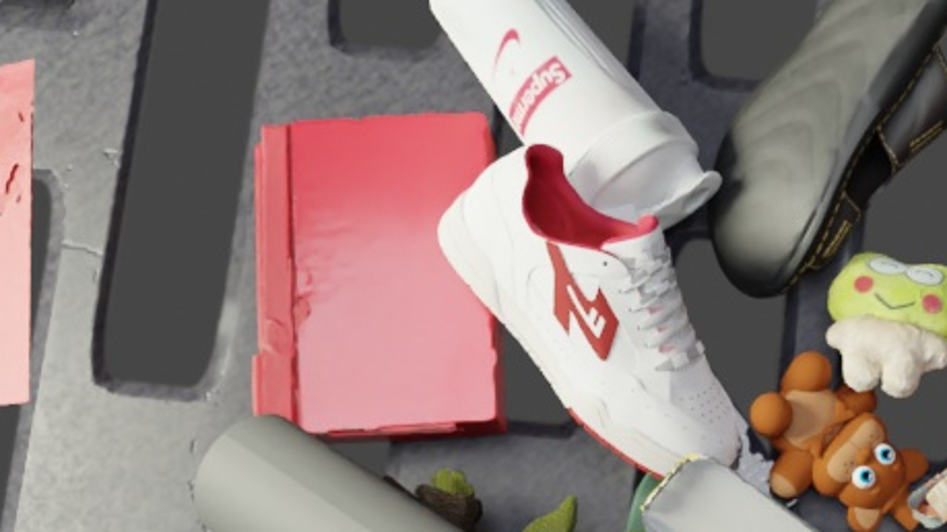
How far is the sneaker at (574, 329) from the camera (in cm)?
116.3
